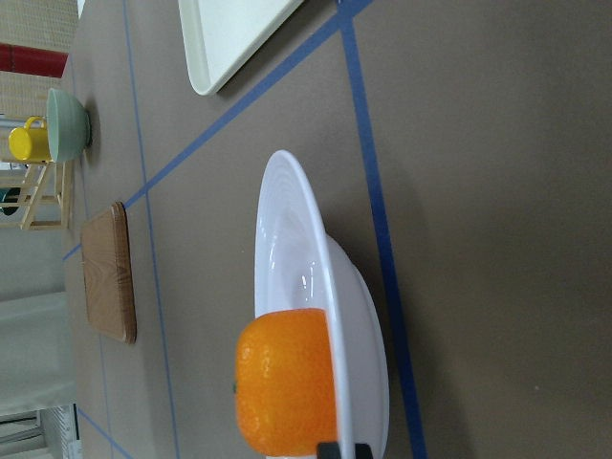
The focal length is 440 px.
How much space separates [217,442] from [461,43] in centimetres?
41.6

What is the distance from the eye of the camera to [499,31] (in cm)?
17.8

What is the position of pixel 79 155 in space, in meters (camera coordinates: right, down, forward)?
(-0.432, -0.138, 0.839)

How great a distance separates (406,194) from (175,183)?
326 mm

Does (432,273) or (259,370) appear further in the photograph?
(432,273)

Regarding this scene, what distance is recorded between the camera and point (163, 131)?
1.652 ft

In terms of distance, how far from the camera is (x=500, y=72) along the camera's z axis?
178 mm

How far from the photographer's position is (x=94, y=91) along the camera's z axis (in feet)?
2.51

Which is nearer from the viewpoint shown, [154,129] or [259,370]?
[259,370]

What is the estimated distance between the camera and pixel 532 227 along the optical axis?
0.17m

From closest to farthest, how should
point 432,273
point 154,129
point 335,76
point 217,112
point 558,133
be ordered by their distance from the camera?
point 558,133, point 432,273, point 335,76, point 217,112, point 154,129

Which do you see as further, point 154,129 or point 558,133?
point 154,129

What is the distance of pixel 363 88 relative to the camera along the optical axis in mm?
241

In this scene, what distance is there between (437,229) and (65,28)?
2.04 m

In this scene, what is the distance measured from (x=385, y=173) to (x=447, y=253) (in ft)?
0.18

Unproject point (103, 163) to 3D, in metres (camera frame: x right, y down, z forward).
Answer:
(-0.346, -0.109, 0.751)

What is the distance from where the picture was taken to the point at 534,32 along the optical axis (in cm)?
16.7

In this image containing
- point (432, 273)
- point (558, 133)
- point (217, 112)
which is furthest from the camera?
point (217, 112)

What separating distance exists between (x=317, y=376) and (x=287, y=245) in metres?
0.12

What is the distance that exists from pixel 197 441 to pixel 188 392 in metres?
0.05

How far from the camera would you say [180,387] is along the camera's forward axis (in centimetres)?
51.9

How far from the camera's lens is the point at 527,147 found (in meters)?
0.17

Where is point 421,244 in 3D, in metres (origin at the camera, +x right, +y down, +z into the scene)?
(0.056, 0.008, 0.216)
